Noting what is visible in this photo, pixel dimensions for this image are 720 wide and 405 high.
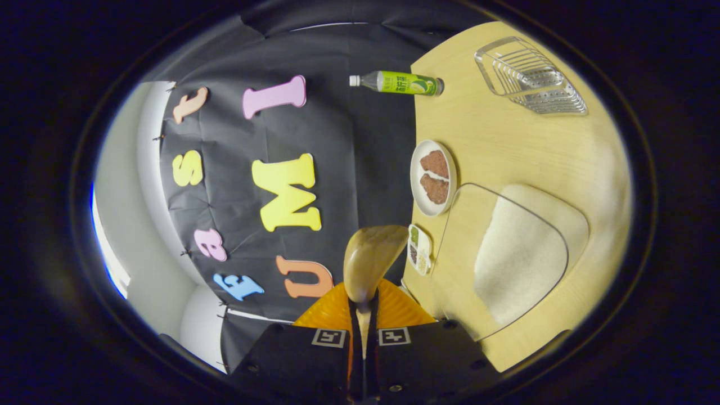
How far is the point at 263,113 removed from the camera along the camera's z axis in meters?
0.589

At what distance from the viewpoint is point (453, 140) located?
1.107ft

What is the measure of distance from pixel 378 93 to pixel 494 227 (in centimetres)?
68.9

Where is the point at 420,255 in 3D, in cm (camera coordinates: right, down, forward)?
(20.0, 18.0, 55.5)

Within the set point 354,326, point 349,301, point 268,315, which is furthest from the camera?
point 268,315

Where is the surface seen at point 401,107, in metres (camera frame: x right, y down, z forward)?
(0.174, -0.465, 0.630)

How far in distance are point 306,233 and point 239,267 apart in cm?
51.3

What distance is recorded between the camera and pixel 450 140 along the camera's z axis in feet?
1.139

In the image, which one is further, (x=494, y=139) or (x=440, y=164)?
(x=440, y=164)

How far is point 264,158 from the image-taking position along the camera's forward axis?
0.680 metres

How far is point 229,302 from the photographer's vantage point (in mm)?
863

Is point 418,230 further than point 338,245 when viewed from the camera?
No

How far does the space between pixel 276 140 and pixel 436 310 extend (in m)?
0.914

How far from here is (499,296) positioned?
17.9 centimetres

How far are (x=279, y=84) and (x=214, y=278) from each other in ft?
4.314

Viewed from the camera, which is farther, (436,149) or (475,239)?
(436,149)

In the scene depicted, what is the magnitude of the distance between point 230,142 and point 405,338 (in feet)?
3.071

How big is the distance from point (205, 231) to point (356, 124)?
3.312ft

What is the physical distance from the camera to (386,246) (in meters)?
0.091

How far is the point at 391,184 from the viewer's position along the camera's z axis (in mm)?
739

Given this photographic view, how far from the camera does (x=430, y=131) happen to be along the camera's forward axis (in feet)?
1.404

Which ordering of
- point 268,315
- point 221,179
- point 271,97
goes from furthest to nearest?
point 268,315 → point 221,179 → point 271,97

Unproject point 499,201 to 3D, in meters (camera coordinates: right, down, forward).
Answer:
(0.200, -0.009, 0.202)
